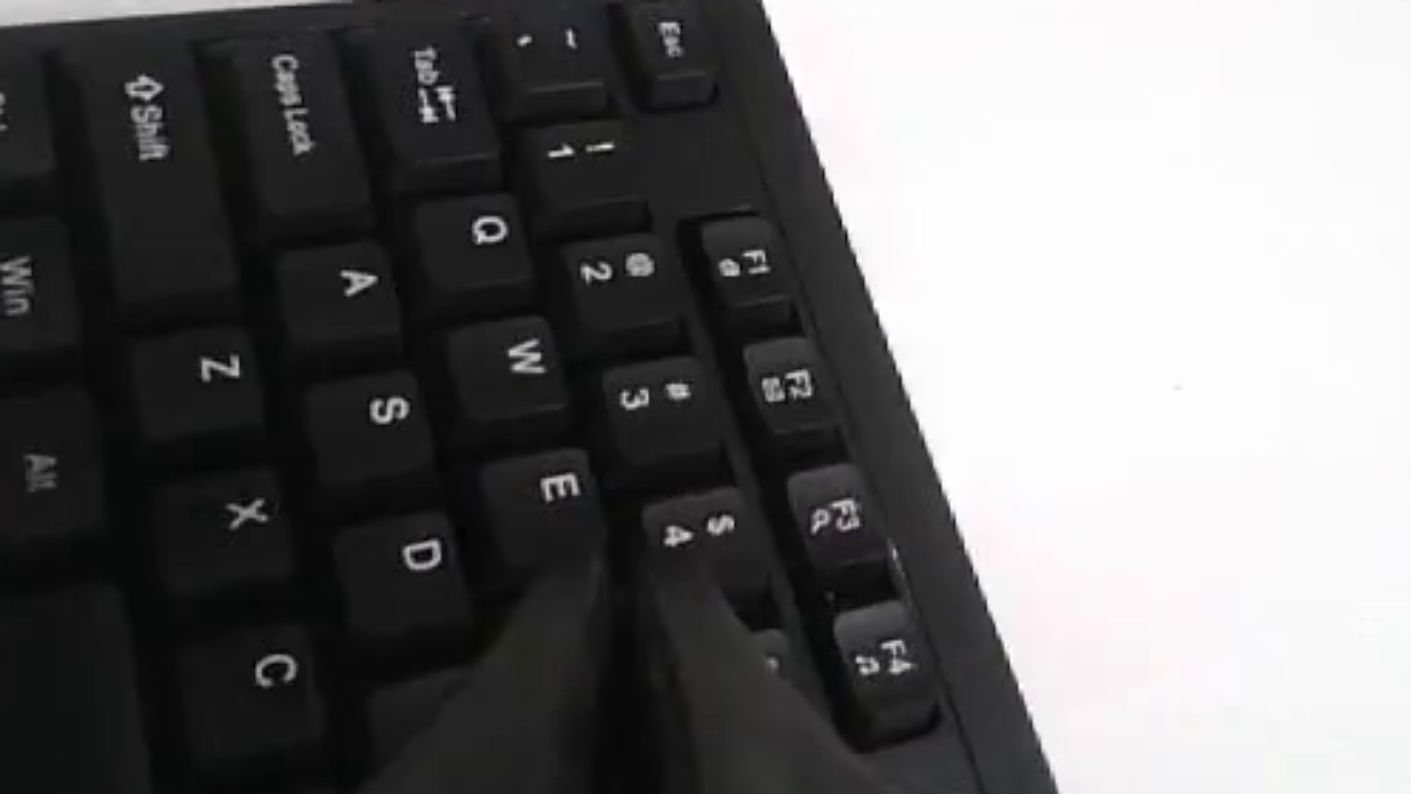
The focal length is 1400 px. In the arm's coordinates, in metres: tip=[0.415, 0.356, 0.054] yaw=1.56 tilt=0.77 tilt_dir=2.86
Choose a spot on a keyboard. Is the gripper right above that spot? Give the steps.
Keyboard: at (209, 348)
Where the gripper would land: (466, 784)
Gap right in the picture ≈ -0.039 m
Gap up in the picture ≈ 0.049 m
Picture right, in the arm's axes = (cos(yaw), sin(yaw)) = (cos(1.56), sin(1.56)) = (0.011, 1.000)
Picture up, in the arm's axes = (-sin(yaw), cos(yaw)) = (-1.000, 0.011)
Move = gap right × picture right + gap up × picture up = -0.039 × (0.011, 1.000) + 0.049 × (-1.000, 0.011) = (-0.049, -0.038) m
New position = tip + move = (0.415, 0.356) + (-0.049, -0.038) = (0.366, 0.318) m
Distance to move = √((-0.049)² + (-0.038)²) = 0.062 m
Lined up (within 0.02 m)? 0.062 ≥ 0.02, so no
